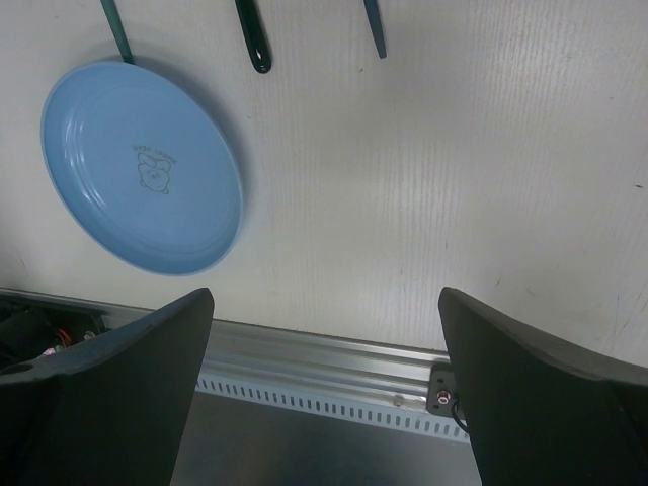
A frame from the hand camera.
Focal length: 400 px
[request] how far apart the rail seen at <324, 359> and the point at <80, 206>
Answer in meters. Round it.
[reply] 0.30 m.
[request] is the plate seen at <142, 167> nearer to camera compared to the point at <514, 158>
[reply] No.
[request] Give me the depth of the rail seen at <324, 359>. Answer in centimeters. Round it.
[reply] 44 cm.
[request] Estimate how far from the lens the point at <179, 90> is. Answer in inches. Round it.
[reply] 12 in.
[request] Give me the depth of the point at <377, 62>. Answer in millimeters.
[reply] 277 mm.
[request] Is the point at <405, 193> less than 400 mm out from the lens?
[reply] Yes.
